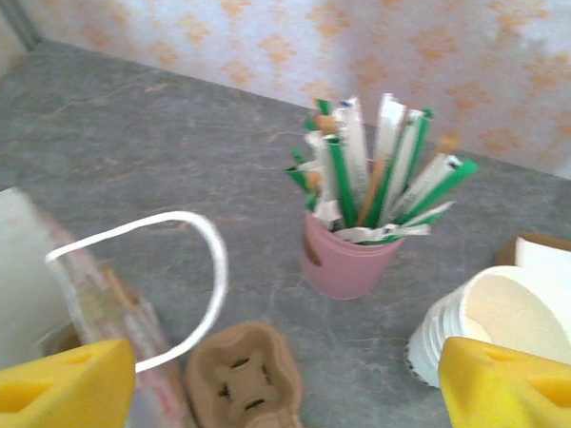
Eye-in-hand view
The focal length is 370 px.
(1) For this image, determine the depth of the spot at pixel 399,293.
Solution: 47.7 centimeters
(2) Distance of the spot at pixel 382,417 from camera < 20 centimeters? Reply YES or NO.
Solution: NO
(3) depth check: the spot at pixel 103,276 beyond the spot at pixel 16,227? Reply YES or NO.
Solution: YES
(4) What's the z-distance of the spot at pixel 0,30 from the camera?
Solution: 67.1 centimeters
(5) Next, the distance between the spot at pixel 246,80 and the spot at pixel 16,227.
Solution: 46.8 centimeters
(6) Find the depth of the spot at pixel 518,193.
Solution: 55.8 centimeters
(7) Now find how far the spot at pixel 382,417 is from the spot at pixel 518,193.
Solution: 38.5 centimeters
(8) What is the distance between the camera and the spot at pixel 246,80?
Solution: 63.7 centimeters
